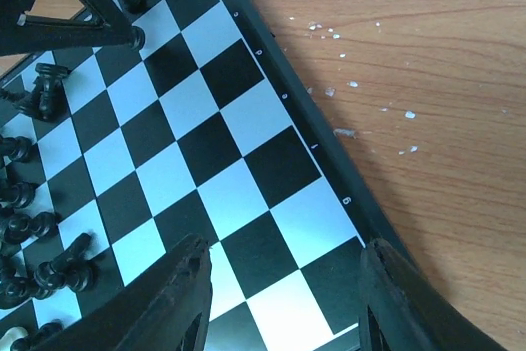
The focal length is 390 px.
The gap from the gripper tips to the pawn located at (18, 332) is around 8.7 inches.
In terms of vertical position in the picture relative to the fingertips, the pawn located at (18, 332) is further down.
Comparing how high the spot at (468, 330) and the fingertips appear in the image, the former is lower.
